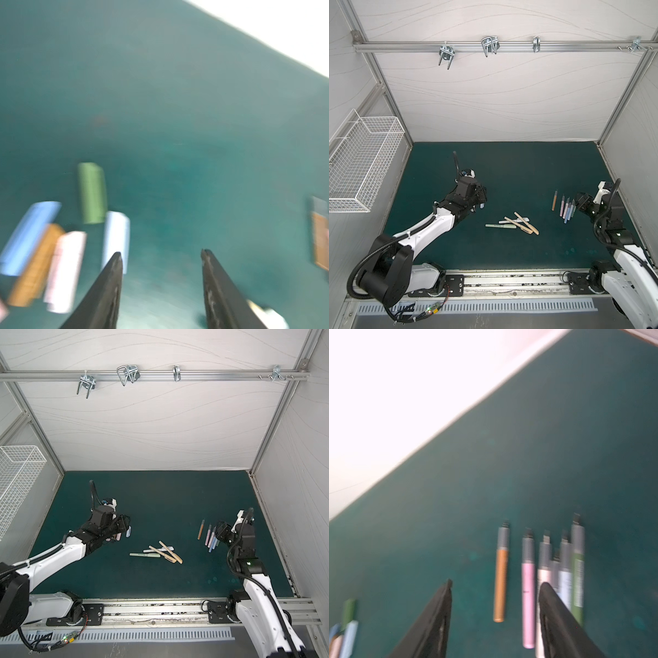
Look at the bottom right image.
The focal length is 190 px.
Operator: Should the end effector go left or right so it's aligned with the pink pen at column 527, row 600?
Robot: right
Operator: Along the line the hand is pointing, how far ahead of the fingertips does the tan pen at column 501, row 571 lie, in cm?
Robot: about 11.3 centimetres
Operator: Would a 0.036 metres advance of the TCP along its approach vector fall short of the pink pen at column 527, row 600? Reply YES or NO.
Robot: YES
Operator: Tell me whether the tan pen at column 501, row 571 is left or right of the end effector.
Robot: right
